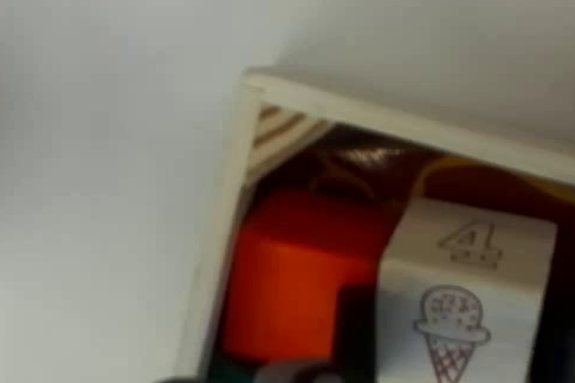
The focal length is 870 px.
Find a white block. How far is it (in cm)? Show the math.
Pixel: (464, 265)
Opposite edges: (378, 289), (539, 321)
Span in pixels = sqrt((539 - 378)**2 + (321 - 289)**2) = 164 px
True span ~ 2.9 cm
Distance from the camera = focal length * true span / span in pixels = 870 * 2.9 / 164 = 15.4 cm
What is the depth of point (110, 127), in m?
0.205
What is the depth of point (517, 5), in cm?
19.5
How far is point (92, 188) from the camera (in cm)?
20.9
